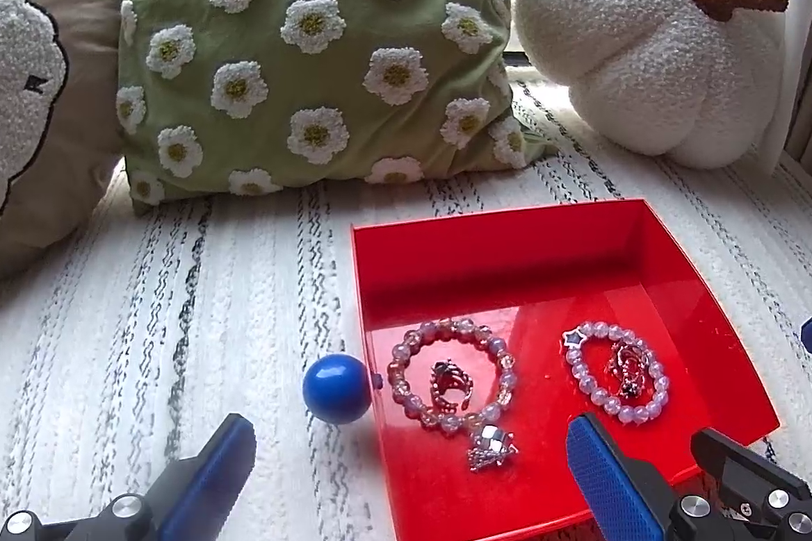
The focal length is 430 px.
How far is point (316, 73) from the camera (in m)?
0.274
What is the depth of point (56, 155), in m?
0.268
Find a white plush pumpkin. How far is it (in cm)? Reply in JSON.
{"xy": [636, 4], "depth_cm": 26.5}
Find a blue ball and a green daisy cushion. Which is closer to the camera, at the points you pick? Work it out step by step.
Blue ball: pixel (335, 384), depth ≈ 18.8 cm
Green daisy cushion: pixel (315, 11), depth ≈ 25.0 cm
Compare the depths: 18.8 < 25.0
Closer to the camera: blue ball
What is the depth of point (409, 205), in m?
0.332
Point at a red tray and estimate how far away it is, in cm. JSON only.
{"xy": [532, 274], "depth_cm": 27.7}
